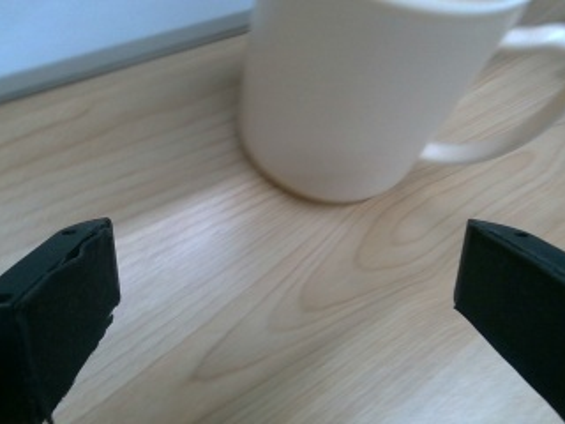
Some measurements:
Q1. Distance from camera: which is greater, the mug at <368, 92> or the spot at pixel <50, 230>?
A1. the spot at pixel <50, 230>

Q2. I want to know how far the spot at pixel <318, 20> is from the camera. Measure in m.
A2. 0.105m

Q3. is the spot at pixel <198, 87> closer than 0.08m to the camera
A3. no

